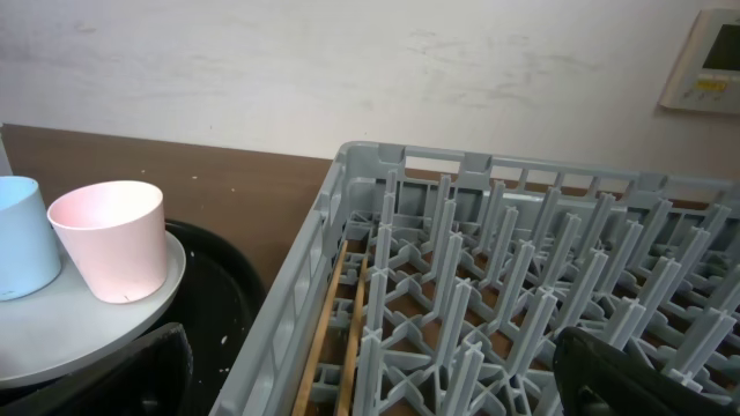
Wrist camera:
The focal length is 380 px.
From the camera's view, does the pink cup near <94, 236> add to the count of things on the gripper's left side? yes
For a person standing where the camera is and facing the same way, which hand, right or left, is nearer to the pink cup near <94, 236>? left
